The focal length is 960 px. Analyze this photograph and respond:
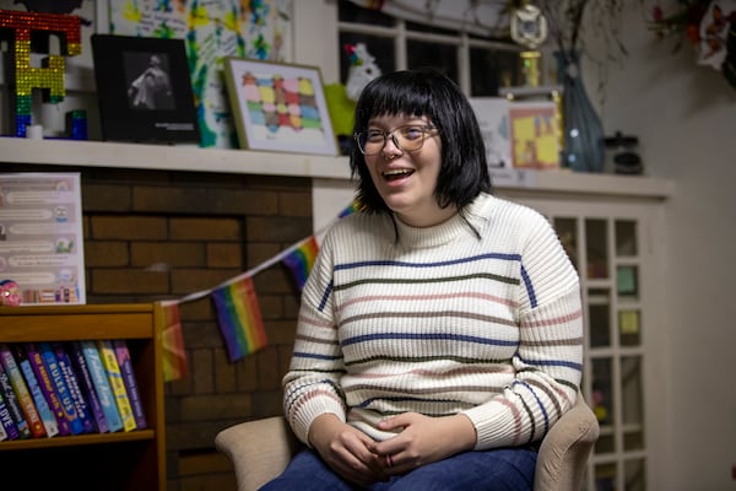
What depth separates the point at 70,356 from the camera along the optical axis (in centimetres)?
218

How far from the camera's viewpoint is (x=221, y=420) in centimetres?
266

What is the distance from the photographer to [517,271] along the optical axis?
1.74 m

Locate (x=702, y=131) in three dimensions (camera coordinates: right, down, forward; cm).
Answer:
(116, -39, 331)

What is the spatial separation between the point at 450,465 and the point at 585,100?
2.16 m

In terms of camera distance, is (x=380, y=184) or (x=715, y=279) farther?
(x=715, y=279)

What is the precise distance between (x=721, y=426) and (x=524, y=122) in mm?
1248

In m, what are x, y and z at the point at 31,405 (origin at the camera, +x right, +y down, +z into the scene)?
(-0.74, 0.35, 2.10)

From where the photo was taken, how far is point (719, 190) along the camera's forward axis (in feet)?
10.8

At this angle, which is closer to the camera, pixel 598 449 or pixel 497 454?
pixel 497 454

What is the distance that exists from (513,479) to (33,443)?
107 cm

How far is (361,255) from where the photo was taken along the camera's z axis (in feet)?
6.17

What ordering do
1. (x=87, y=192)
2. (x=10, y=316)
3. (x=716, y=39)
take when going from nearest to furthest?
1. (x=10, y=316)
2. (x=87, y=192)
3. (x=716, y=39)

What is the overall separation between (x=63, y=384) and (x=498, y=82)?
2.02 m

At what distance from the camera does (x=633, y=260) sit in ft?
11.3

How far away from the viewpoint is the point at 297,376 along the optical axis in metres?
1.88

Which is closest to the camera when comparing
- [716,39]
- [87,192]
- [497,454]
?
[497,454]

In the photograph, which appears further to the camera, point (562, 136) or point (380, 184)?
point (562, 136)

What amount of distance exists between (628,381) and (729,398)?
36 cm

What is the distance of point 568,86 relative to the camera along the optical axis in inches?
136

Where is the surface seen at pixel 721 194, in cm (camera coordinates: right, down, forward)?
(121, -17, 328)

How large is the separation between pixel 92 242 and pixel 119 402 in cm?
51

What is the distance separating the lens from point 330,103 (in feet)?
9.77
